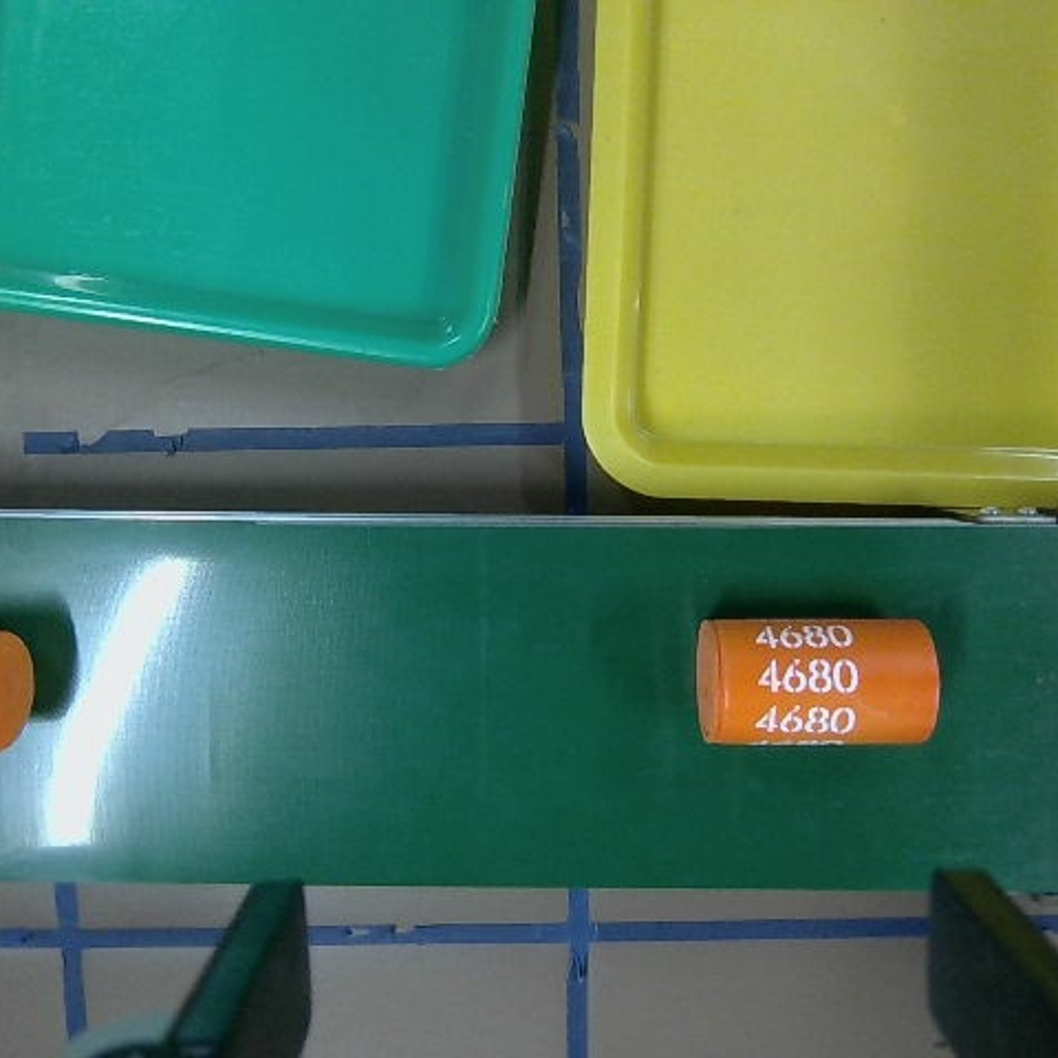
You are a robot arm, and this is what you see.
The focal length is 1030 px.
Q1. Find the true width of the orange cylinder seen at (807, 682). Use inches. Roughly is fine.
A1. About 2 in

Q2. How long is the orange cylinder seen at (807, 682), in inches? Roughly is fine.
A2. About 3 in

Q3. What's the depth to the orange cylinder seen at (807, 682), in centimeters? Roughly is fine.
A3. About 37 cm

